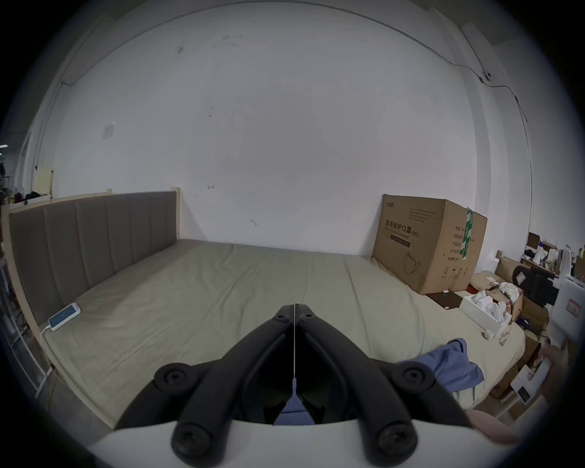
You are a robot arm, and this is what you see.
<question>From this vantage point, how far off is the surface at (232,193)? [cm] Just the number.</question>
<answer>111.9</answer>
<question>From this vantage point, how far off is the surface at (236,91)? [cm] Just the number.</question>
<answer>94.1</answer>
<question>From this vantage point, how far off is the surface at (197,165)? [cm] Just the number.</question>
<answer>105.3</answer>
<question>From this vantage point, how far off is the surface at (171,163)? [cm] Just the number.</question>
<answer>102.4</answer>
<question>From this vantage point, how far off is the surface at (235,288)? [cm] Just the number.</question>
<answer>63.6</answer>
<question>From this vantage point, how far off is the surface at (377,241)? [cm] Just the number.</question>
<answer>122.7</answer>
